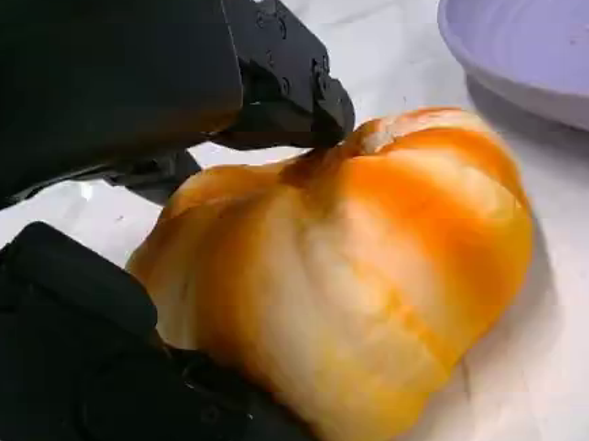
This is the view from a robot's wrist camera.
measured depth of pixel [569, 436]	10.3 cm
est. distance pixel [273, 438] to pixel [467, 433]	4.4 cm
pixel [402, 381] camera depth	10.3 cm
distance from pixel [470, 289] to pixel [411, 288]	1.4 cm
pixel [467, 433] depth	11.0 cm
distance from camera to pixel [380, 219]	10.6 cm
